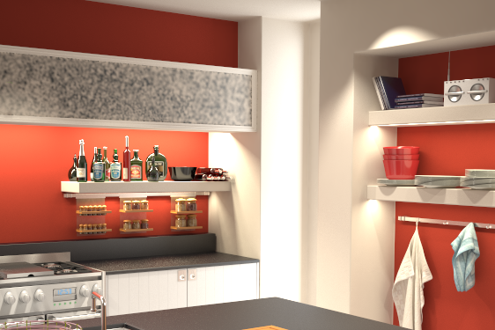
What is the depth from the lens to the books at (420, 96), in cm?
535.5
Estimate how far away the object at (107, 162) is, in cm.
628.9
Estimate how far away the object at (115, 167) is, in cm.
640.2
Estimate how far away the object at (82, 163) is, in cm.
607.9
